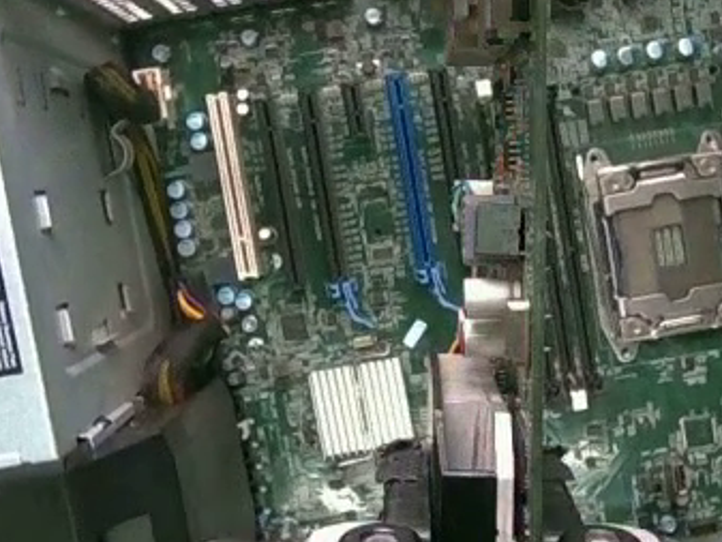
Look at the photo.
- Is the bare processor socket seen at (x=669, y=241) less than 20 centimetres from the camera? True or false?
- False
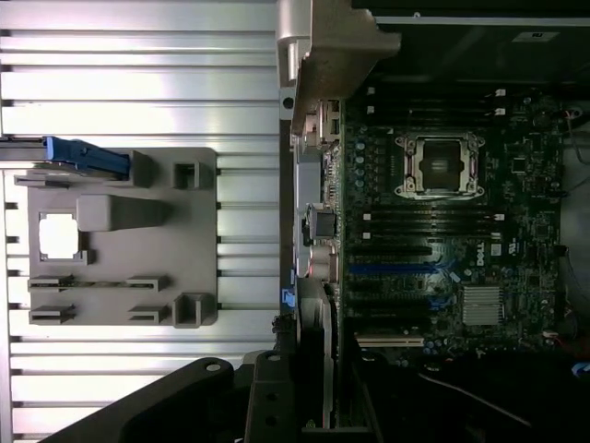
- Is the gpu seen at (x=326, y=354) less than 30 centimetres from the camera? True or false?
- True
